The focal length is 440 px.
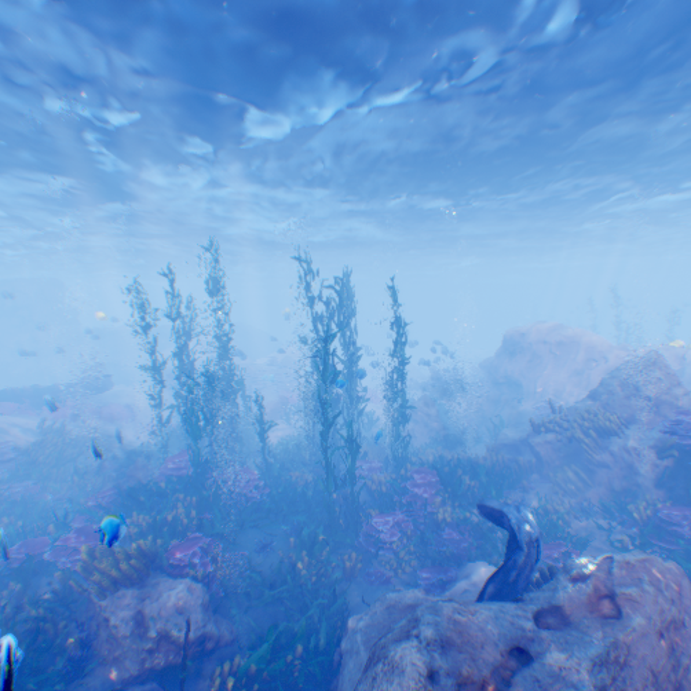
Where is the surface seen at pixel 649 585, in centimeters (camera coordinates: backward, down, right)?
(-614, 365, 462)

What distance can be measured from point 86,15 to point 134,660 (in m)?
12.9

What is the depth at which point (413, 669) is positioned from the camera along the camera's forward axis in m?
5.00

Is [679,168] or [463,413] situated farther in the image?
[463,413]

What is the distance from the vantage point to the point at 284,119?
1519 centimetres

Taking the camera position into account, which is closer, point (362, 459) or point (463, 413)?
point (362, 459)

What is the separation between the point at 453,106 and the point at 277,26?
246 inches

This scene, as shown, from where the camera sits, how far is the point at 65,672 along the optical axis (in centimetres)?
766

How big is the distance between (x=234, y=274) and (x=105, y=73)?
46.0 metres

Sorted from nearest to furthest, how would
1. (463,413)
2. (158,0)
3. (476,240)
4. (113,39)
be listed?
(158,0) < (113,39) < (463,413) < (476,240)

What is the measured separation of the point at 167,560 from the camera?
966cm

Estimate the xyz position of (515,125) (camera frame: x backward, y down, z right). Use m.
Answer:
(-15.91, -7.69, 6.06)

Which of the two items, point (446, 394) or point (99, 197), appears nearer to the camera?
point (99, 197)

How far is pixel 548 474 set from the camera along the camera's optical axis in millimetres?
13161

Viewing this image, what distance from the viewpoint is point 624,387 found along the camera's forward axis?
13.4m

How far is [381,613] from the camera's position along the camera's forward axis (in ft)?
26.1

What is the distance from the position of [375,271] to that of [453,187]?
36712 millimetres

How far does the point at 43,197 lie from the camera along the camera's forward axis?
76.2ft

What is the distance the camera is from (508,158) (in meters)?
19.1

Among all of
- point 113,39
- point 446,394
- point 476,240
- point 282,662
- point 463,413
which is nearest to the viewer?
point 282,662

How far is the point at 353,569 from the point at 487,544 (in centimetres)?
376

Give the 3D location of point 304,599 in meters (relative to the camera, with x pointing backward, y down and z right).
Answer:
(-9.75, 5.86, -0.92)

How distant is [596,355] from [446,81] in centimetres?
1483
